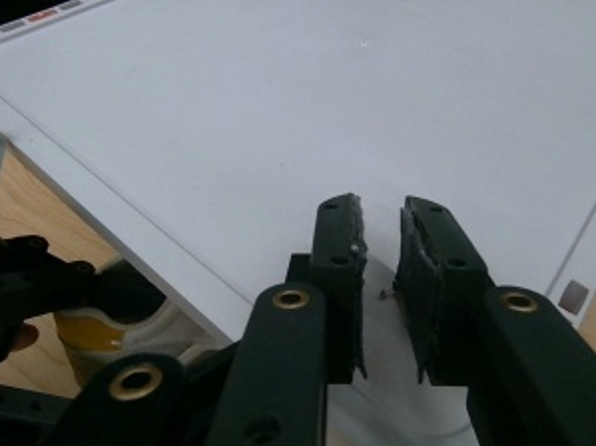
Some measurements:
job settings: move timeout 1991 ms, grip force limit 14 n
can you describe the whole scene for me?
a smooth white tabletop or board fills most of the view, with black gripper fingers reaching in from the bottom. past its left edge there's a light wood-look floor, a white and yellow shoe and some more black hardware. a few small dark and reddish marks sit along the top left edge.
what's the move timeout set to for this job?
the move timeout is 1991 ms.
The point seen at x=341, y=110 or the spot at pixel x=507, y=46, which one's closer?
The point seen at x=341, y=110.
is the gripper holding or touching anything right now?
no, its jaws are open and don't seem to be holding anything.
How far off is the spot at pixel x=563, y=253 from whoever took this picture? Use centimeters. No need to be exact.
12cm.
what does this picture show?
a black two-fingered gripper is held over a mostly bare white surface, with a wooden floor and a shoe visible off to the left.
